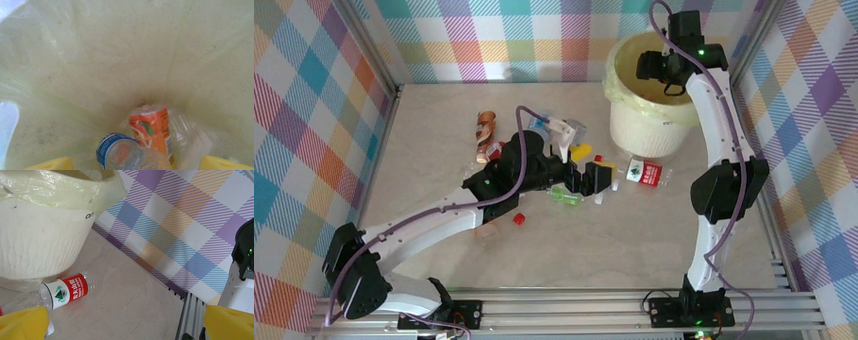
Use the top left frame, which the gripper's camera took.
1. For the orange-labelled bottle near 152,127, what's the left/right correction for the gripper?
(1) right 3 cm (2) left 3 cm
1
2. In the gripper frame, how far must I translate up or down so I'm aligned with the liner near 84,63?
(1) up 4 cm (2) down 4 cm
1
3. gripper pushed 10 cm where it points... still short of the liner near 84,63?
(1) Yes (2) No
2
4. State whether the liner near 84,63 appears left or right of the gripper.
(1) left (2) right
1
5. The orange-labelled bottle near 152,127 — how far ahead of the fingertips along the approach axis?
(1) 3 cm (2) 6 cm (3) 14 cm (4) 30 cm
3
